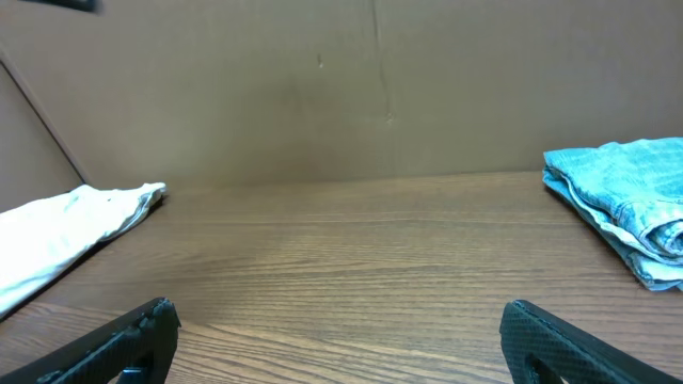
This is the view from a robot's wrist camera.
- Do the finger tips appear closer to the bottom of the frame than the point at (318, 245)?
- Yes
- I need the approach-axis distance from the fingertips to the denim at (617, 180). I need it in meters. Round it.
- 0.28 meters
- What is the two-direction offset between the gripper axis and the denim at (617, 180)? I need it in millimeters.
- Right: 302 millimeters / down: 74 millimeters
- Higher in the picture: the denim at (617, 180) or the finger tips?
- The denim at (617, 180)
